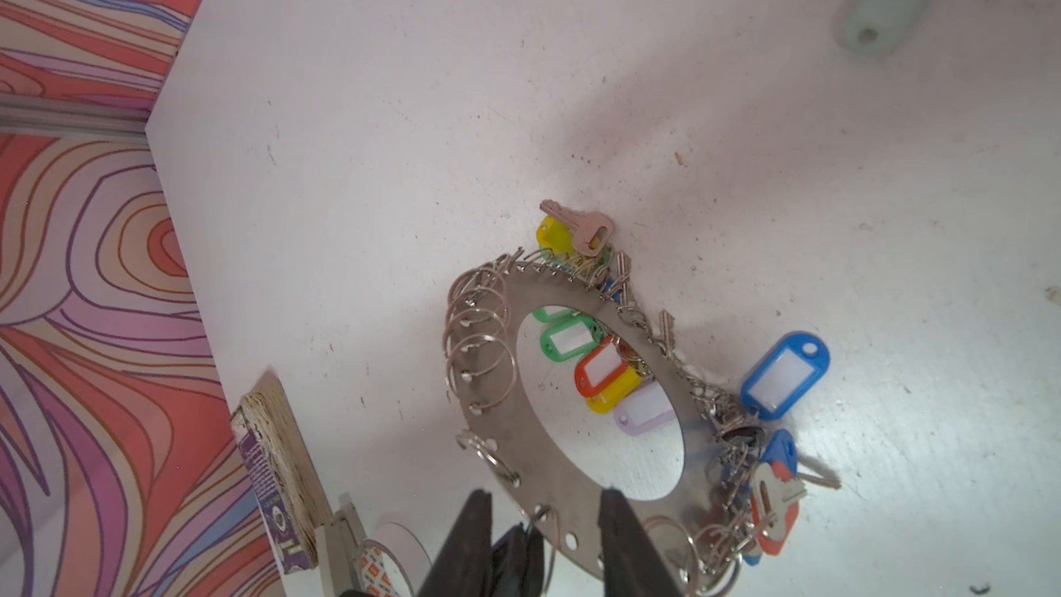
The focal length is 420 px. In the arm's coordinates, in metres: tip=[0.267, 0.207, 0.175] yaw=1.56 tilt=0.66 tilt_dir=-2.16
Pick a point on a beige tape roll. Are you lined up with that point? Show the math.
Beige tape roll: pixel (394, 541)
Spot straight below the gripper: (710, 337)
Offset right in the image ≈ -0.273 m
Offset up in the image ≈ -0.225 m
Image right, in the arm's axes = (cos(yaw), sin(yaw)) = (cos(1.56), sin(1.56)) = (0.011, 1.000)
Image up, in the arm's axes = (-sin(yaw), cos(yaw)) = (-1.000, 0.011)
Move = offset right * image right + offset up * image up = -0.273 * (0.011, 1.000) + (-0.225) * (-1.000, 0.011) = (0.222, -0.275) m
New position = tip + move = (0.267, 0.207) + (0.222, -0.275) = (0.489, -0.068) m
Length of the move = sqrt(0.222^2 + (-0.275)^2) = 0.353 m
Lined up (within 0.02 m)? 0.353 >= 0.02, so no
